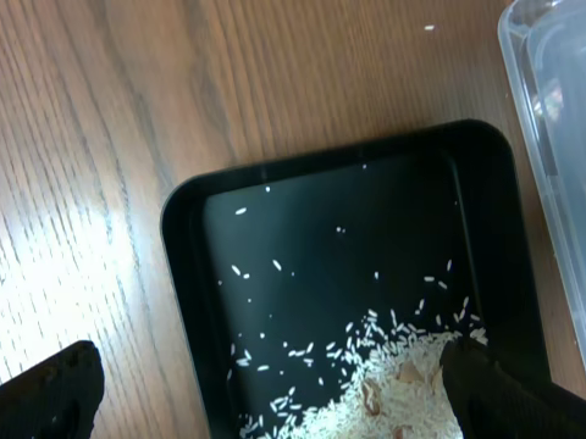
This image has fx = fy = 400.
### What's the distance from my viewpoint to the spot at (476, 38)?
The picture puts the spot at (476, 38) at a depth of 25.3 centimetres.

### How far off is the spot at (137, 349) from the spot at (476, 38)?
Going straight from the spot at (476, 38) to the spot at (137, 349) covers 28.2 centimetres.

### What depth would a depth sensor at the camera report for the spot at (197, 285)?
The camera sees the spot at (197, 285) at a depth of 22.5 centimetres.

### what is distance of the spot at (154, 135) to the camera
The z-distance from the camera to the spot at (154, 135) is 22.5 centimetres.

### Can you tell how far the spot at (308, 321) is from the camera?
In this image, the depth of the spot at (308, 321) is roughly 24.1 centimetres.

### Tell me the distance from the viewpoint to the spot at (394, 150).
The camera is separated from the spot at (394, 150) by 23.4 centimetres.

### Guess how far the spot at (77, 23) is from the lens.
The spot at (77, 23) lies at roughly 21.6 centimetres from the camera.

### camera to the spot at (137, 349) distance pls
The z-distance from the camera to the spot at (137, 349) is 22.9 centimetres.

